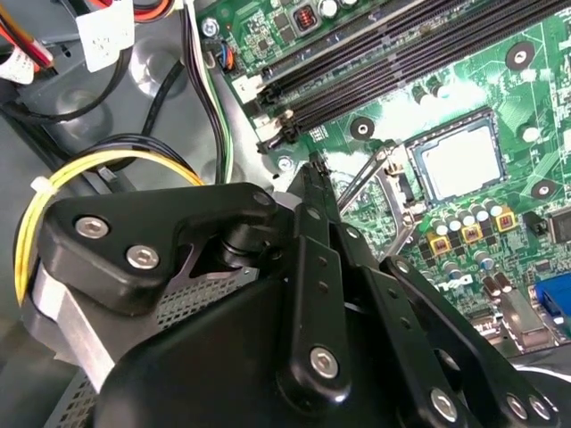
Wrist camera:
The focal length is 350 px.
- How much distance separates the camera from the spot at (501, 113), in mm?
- 173 millimetres
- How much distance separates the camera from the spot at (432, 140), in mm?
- 178 millimetres
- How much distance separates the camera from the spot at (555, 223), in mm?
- 202 millimetres
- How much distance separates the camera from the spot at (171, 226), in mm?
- 84 millimetres
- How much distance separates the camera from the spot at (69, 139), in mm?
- 203 millimetres
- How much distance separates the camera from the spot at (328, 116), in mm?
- 174 millimetres
